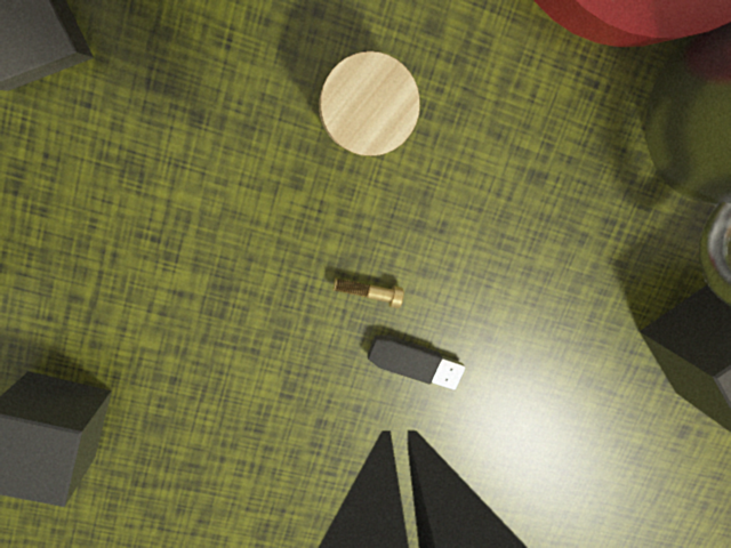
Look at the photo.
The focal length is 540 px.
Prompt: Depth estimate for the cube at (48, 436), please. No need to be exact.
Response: 20 centimetres.

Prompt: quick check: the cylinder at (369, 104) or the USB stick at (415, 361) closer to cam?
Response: The cylinder.

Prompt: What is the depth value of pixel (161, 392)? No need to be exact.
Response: 24 centimetres.

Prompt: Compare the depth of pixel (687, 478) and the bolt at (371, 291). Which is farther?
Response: Pixel (687, 478).

